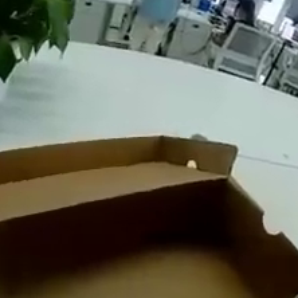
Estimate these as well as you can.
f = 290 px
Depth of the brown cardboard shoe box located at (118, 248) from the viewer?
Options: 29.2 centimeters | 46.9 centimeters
29.2 centimeters
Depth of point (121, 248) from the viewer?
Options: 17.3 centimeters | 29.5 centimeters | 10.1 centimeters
29.5 centimeters
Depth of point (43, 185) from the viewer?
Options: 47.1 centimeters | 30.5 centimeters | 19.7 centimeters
30.5 centimeters
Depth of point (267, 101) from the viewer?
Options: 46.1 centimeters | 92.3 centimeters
92.3 centimeters
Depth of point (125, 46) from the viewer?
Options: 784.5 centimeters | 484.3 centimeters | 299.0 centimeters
299.0 centimeters
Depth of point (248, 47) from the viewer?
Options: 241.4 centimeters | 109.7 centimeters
241.4 centimeters
